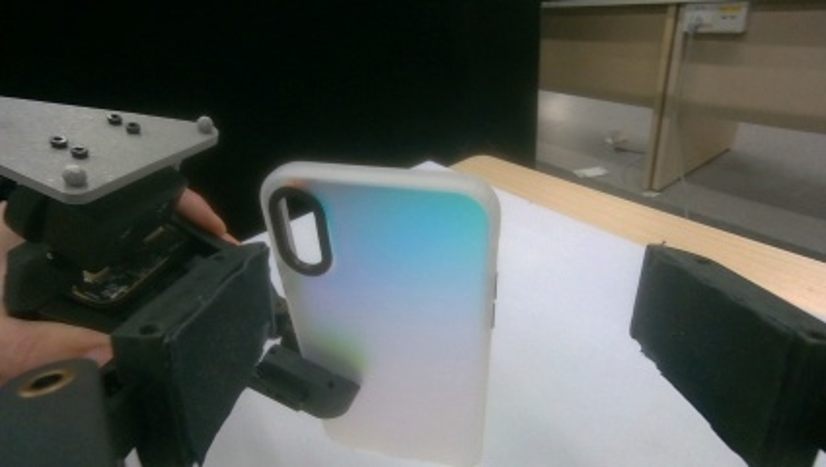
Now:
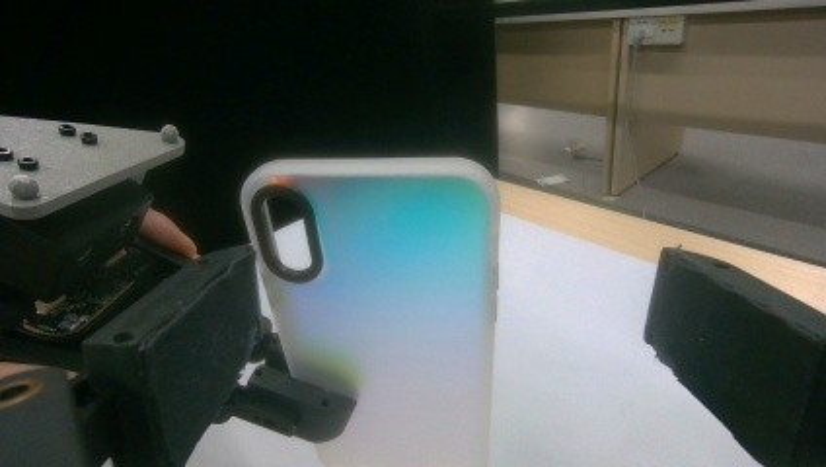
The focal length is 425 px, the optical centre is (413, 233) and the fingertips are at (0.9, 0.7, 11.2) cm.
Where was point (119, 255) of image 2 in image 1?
[157, 232]
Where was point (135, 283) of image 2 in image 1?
[169, 258]
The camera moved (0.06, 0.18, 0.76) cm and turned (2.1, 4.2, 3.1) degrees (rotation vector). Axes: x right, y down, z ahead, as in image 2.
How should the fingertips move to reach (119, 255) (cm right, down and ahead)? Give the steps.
In image 1: (157, 232)
Lens distortion: small
Corrected for the turn = (157, 232) rotated by (-2.1, -4.2, -3.1) degrees = (113, 263)
Disparity in y = 263 - 255 = 8 px, too small to triangulate
Depth ≈ 16.2 cm
Right of the camera = (x - centre x) · depth / focal length = (119 - 413) · 16.2 / 425 = -11.2 cm
Down from the camera = (y - centre y) · depth / focal length = (255 - 233) · 16.2 / 425 = 0.8 cm
Offset = (right, down, depth) - fingertips = (-11.2, 0.8, 16.2) - (0.9, 0.7, 11.2) = (-12.1, 0.1, 5.0) cm
Between the fingers? no
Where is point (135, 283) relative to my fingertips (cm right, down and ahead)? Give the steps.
In image 1: (169, 258)
Lens distortion: too large to triangulate
Depth ≈ 16.0 cm
Right of the camera = (x - centre x) · depth / focal length = (135 - 413) · 16.0 / 425 = -10.5 cm
Down from the camera = (y - centre y) · depth / focal length = (283 - 233) · 16.0 / 425 = 1.9 cm
Offset = (right, down, depth) - fingertips = (-10.5, 1.9, 16.0) - (0.9, 0.7, 11.2) = (-11.4, 1.2, 4.8) cm
Between the fingers? no
